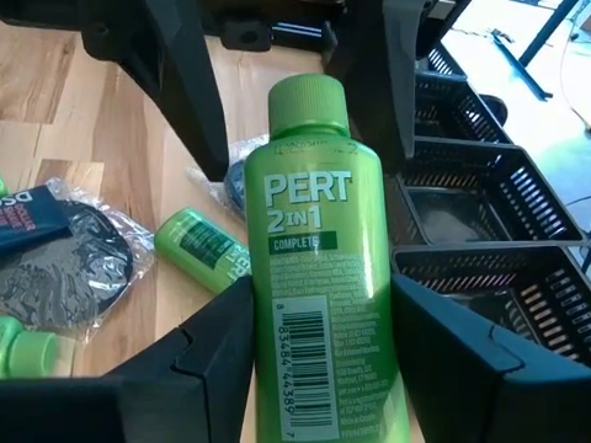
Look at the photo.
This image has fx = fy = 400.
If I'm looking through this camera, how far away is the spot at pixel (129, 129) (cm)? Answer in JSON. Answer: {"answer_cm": 33.9}
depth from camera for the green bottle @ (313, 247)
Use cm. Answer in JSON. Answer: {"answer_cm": 9.3}
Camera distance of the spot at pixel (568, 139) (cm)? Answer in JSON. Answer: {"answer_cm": 235.7}
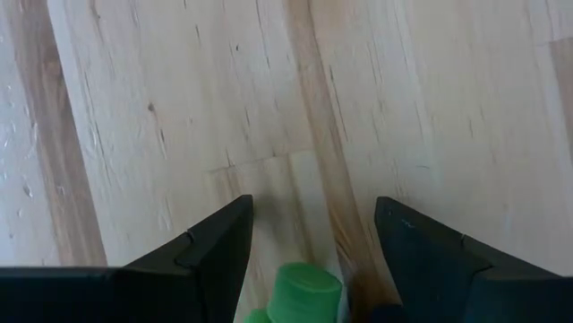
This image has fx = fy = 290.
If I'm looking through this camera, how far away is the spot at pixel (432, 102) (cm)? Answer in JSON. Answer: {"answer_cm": 11.1}
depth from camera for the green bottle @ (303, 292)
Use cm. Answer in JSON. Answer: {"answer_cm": 9.5}
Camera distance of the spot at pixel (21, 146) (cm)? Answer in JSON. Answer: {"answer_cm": 11.3}
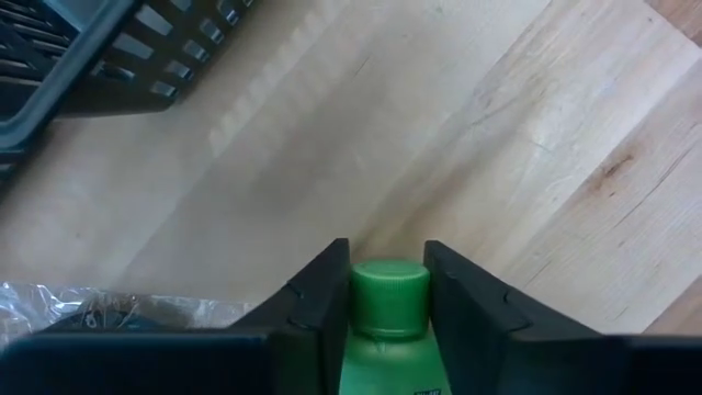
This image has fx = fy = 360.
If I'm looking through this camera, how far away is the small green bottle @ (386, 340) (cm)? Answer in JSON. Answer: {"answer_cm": 8.7}
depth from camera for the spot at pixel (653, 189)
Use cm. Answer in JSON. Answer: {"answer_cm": 10.4}
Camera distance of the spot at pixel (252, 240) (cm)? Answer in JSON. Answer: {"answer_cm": 11.2}
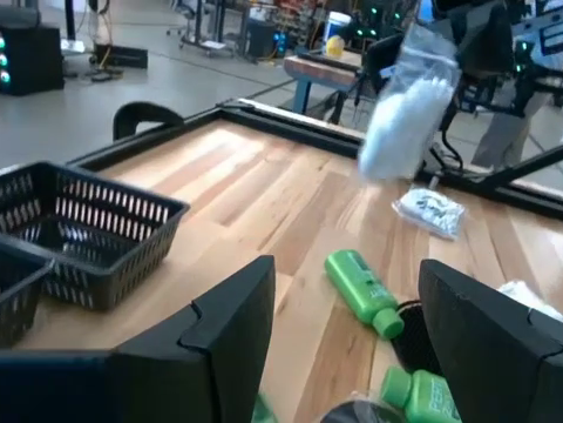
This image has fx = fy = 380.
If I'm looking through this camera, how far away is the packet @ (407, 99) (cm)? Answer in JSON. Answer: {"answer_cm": 24.1}
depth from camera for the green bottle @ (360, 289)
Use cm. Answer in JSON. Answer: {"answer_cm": 33.1}
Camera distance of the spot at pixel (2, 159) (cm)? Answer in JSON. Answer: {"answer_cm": 215.3}
